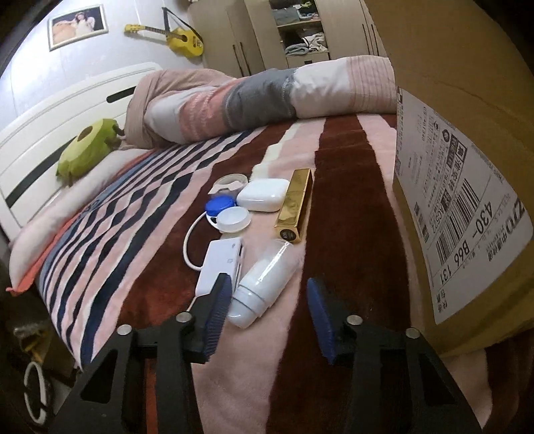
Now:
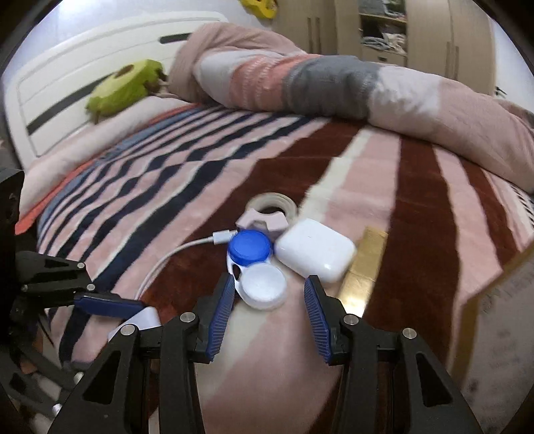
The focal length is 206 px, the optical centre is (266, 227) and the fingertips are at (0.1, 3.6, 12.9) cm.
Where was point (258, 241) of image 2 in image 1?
[224, 200]
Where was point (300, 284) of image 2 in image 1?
[259, 214]
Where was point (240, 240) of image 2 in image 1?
[213, 202]
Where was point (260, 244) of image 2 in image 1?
[226, 201]
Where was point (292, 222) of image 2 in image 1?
[245, 184]
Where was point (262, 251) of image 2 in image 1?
[228, 203]
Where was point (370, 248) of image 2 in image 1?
[300, 177]
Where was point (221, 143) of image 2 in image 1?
[184, 167]
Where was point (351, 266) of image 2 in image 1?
[288, 190]
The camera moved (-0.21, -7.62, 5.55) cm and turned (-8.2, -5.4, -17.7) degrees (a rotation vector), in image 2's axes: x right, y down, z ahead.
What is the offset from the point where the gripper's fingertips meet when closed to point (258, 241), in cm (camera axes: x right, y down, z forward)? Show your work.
In image 1: (224, 200)
Lens distortion: small
Without the rotation = (224, 200) rotated by (8.2, 5.4, 17.7) degrees = (258, 161)
Parallax in y = 161 - 241 = -80 px
Pixels from centre = 161 - 227 = -66 px
Depth = (focal length · move down - pixels from centre · move ahead) / parallax = (206 · (-7.62) - (-66) · 5.55) / (-80) = (-1569.72 - (-366.3)) / (-80) = -1203.42 / (-80) = 15.0 cm
Right of the camera = (x - centre x) · depth / focal length = (258 - 266) · 15.0 / 206 = -0.6 cm
Down from the camera = (y - centre y) · depth / focal length = (241 - 227) · 15.0 / 206 = 1.0 cm
From the fingertips = (right, down, depth) - fingertips = (-0.6, 1.0, 15.0) - (0.1, 3.6, 12.9) = (-0.7, -2.6, 2.1) cm
Is that point where the fingertips would close? no
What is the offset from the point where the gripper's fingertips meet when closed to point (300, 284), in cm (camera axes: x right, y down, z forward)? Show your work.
In image 1: (259, 214)
Lens distortion: small
Without the rotation = (259, 214) rotated by (8.2, 5.4, 17.7) degrees = (287, 186)
Parallax in y = 186 - 284 = -98 px
Pixels from centre = 186 - 227 = -41 px
Depth = (focal length · move down - pixels from centre · move ahead) / parallax = (206 · (-7.62) - (-41) · 5.55) / (-98) = (-1569.72 - (-227.55)) / (-98) = -1342.17 / (-98) = 13.7 cm
Right of the camera = (x - centre x) · depth / focal length = (300 - 266) · 13.7 / 206 = 2.3 cm
Down from the camera = (y - centre y) · depth / focal length = (284 - 227) · 13.7 / 206 = 3.8 cm
From the fingertips = (right, down, depth) - fingertips = (2.3, 3.8, 13.7) - (0.1, 3.6, 12.9) = (2.2, 0.2, 0.8) cm
Is that point where the fingertips would close? maybe
